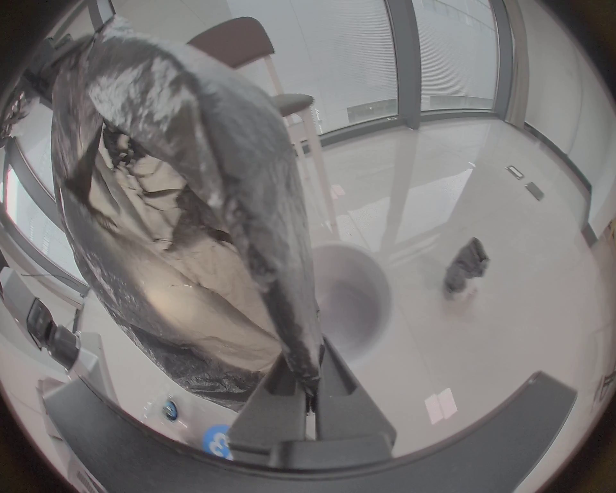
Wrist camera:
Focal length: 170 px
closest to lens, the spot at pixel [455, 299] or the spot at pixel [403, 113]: the spot at pixel [455, 299]
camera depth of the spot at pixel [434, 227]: 51.3 cm
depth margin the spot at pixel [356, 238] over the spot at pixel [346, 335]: 17.4 cm
